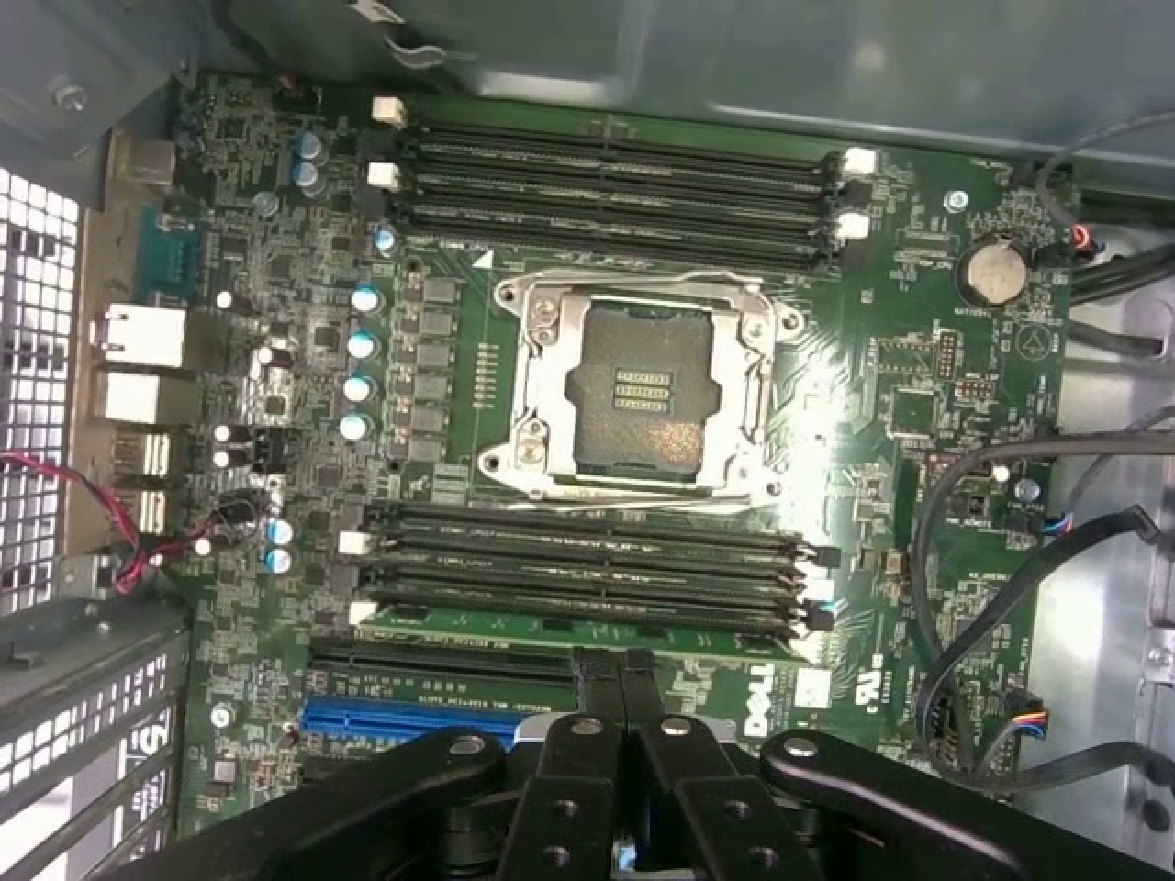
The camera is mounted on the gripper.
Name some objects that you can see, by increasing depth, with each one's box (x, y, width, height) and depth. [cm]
black cable: [911, 431, 264, 338], 19.7 cm
silver cylindrical capacitor: [215, 290, 42, 28], 22.6 cm
silver cylindrical capacitor: [211, 424, 41, 20], 22.7 cm
silver cylindrical capacitor: [257, 345, 37, 24], 22.7 cm
silver cylindrical capacitor: [211, 448, 41, 22], 23.0 cm
black memory slot: [364, 501, 438, 59], 23.2 cm
silver cylindrical capacitor: [340, 413, 35, 27], 23.3 cm
silver cylindrical capacitor: [343, 374, 33, 30], 23.3 cm
silver cylindrical capacitor: [292, 162, 33, 36], 23.3 cm
blue expansion slot: [301, 696, 226, 51], 23.4 cm
black memory slot: [308, 637, 265, 49], 23.6 cm
black cable: [914, 507, 261, 288], 23.6 cm
black memory slot: [406, 156, 426, 61], 23.7 cm
black memory slot: [417, 121, 420, 64], 23.7 cm
black memory slot: [402, 193, 419, 53], 23.8 cm
black memory slot: [402, 215, 426, 57], 23.8 cm
green motherboard: [140, 75, 929, 758], 23.8 cm
black memory slot: [371, 554, 424, 59], 23.9 cm
black cable: [1069, 321, 97, 39], 26.1 cm

